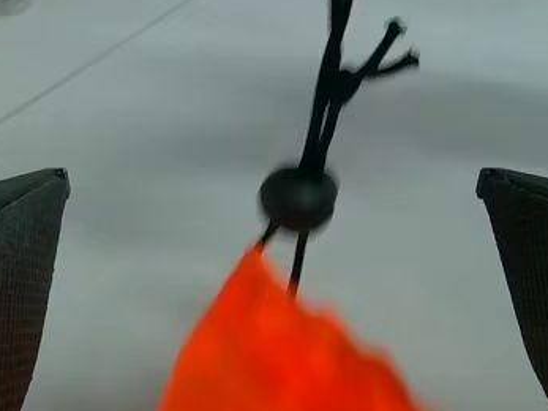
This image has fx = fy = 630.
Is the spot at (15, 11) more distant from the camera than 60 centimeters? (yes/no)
No.
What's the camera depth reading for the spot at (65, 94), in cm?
33.6 centimeters.
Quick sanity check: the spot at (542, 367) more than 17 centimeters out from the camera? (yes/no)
No.
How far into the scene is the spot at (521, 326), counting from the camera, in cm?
9.5 centimeters.
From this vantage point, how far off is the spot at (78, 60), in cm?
36.7 centimeters.
